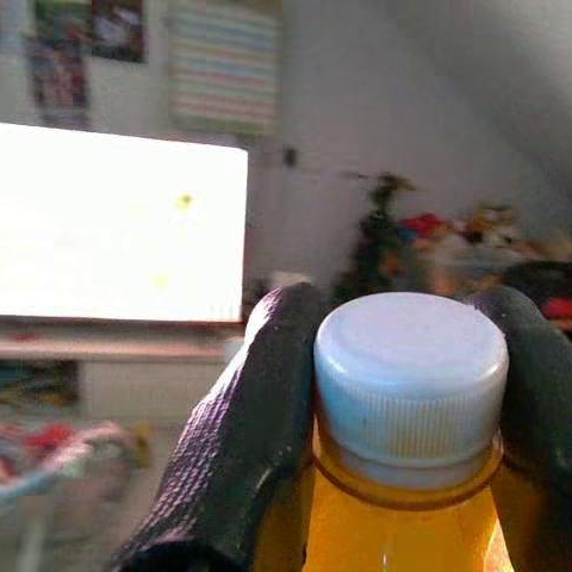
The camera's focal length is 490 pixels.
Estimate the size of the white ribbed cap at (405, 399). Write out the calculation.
Actual size ≈ 3.0 cm
Edge pixels: (397, 485), (417, 294)
Size in the image = √((417 − 397)² + (485 − 294)²) = 192 px
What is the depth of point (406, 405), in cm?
6.3
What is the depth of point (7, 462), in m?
1.082
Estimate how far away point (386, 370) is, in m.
0.064
